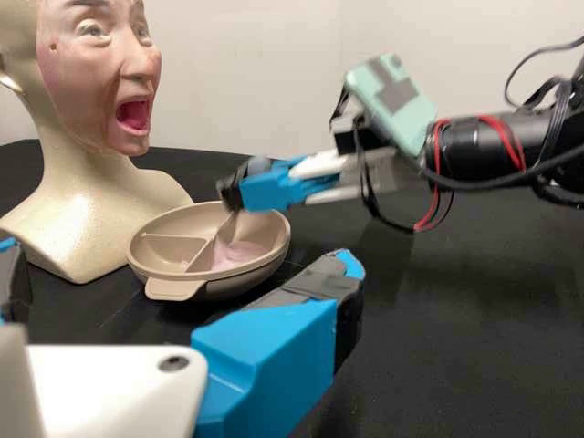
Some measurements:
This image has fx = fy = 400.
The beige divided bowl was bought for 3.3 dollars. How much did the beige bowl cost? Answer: The beige bowl cost 3.3 dollars.
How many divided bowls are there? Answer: One
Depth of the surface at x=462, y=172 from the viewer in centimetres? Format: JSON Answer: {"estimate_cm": 30.3}
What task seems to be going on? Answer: Scooping food to feed a mannequin
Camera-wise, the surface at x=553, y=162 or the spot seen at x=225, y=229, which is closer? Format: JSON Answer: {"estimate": "surface at x=553, y=162"}
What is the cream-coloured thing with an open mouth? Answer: A mannequin head
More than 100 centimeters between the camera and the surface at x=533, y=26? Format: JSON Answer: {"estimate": false}
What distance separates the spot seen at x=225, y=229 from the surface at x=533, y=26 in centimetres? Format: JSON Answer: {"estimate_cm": 49.7}
